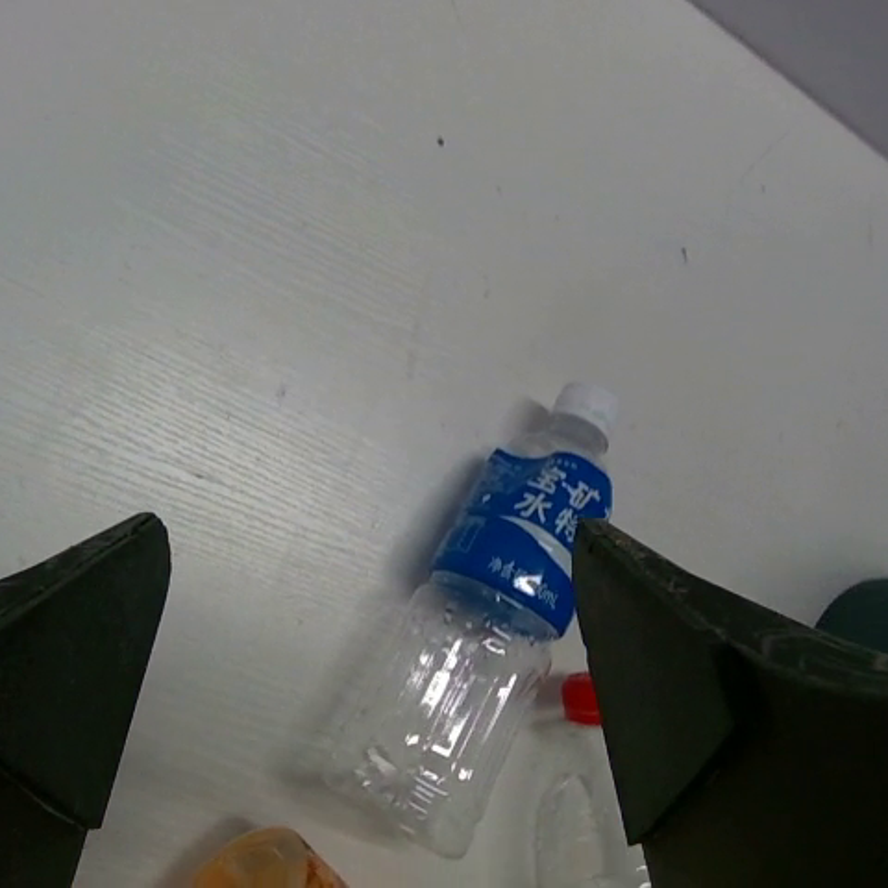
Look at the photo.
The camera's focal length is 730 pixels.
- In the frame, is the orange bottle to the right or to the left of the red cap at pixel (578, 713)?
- Left
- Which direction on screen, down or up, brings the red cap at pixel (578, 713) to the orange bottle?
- Down
